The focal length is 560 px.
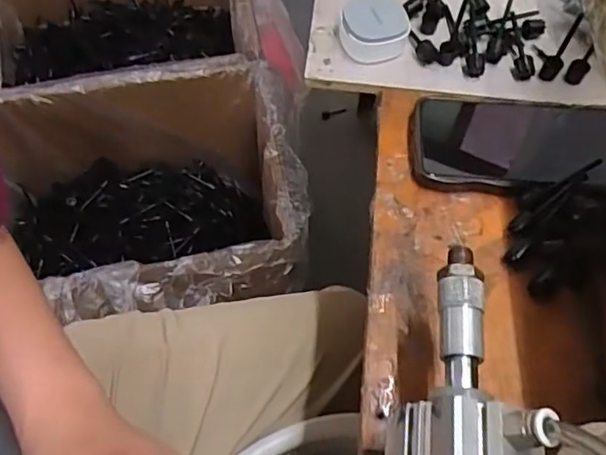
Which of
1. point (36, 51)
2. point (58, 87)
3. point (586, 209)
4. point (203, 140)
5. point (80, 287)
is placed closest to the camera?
point (586, 209)

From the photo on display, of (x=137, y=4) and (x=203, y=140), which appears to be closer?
(x=203, y=140)

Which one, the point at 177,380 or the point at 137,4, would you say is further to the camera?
the point at 137,4

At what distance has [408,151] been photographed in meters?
0.431

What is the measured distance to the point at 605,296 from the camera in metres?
0.359

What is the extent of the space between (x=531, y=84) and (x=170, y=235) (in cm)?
62.9

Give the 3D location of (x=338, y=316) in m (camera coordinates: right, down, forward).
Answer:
(0.032, 0.082, 0.525)

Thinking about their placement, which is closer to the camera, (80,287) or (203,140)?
(80,287)

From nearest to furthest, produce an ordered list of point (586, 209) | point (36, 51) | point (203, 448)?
point (586, 209) → point (203, 448) → point (36, 51)

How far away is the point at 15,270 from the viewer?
1.194 feet

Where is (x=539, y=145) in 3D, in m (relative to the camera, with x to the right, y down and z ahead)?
(0.218, -0.075, 0.523)

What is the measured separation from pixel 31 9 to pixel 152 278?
68.2 centimetres

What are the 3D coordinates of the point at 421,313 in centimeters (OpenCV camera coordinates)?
(7.5, 5.5, 36.3)

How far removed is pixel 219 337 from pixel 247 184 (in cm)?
50.4

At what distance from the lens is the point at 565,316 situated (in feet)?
1.181

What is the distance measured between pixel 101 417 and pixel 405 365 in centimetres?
17.6

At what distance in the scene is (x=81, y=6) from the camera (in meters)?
1.021

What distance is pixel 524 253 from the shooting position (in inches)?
14.71

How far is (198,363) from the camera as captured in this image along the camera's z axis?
492mm

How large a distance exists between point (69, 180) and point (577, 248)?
81.3 centimetres

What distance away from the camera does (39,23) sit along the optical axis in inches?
41.78

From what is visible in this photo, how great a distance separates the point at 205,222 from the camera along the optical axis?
967 millimetres

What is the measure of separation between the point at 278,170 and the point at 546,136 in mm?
329
